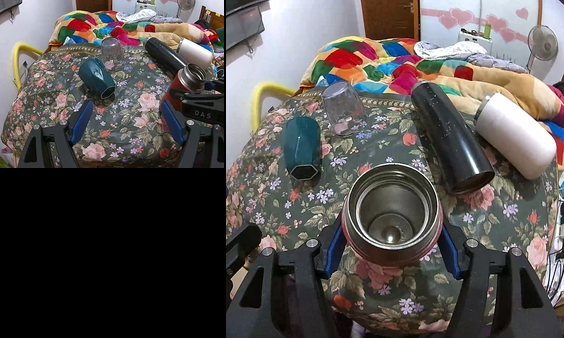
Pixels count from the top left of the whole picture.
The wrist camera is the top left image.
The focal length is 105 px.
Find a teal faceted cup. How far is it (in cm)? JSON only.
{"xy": [98, 78], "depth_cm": 22.2}
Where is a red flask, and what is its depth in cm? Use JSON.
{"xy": [186, 83], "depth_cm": 14.3}
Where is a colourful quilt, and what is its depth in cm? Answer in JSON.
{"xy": [96, 26], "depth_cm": 73.4}
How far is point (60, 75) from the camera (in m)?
0.316
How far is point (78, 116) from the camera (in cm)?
8.2
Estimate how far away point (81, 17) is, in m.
0.658
